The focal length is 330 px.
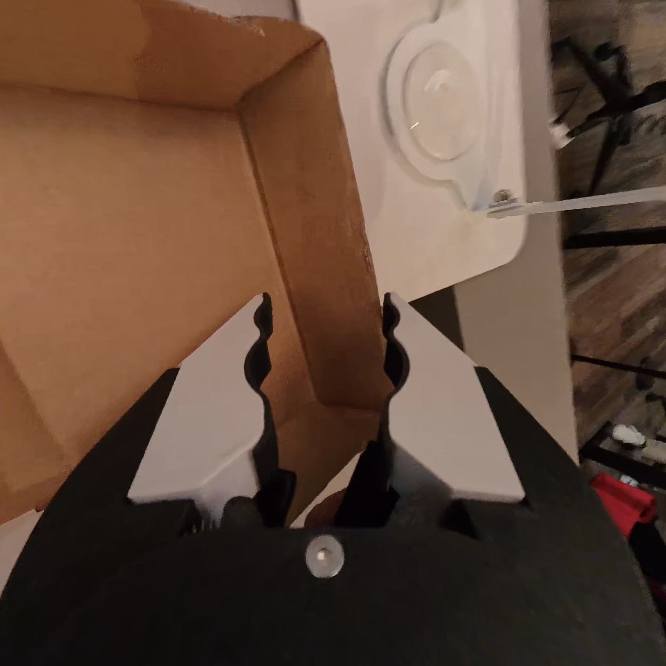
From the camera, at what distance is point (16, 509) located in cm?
14.2

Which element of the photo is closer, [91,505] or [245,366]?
[91,505]

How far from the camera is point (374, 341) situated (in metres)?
0.146

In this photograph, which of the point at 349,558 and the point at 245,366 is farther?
the point at 245,366

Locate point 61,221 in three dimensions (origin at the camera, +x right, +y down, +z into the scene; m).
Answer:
(-0.082, -0.034, 0.098)

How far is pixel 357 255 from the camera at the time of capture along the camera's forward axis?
0.135 metres

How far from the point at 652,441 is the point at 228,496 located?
299.4 cm

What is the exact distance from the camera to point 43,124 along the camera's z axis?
0.094 meters

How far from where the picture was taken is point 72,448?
10.3 centimetres

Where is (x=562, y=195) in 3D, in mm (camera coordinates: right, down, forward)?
(1075, -646, 1547)

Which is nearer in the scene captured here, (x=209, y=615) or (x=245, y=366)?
(x=209, y=615)

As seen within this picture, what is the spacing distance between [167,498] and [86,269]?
81 mm

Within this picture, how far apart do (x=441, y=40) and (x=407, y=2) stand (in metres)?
0.028

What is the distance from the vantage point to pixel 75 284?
101mm

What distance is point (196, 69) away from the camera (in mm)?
105

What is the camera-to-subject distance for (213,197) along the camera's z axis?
133mm

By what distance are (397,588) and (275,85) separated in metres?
0.155

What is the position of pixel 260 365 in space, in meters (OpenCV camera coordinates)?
(-0.023, 0.010, 0.103)

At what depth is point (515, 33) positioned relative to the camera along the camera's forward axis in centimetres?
23.4

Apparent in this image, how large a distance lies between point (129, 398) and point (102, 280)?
4.1 cm

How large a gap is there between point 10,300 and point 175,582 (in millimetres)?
92
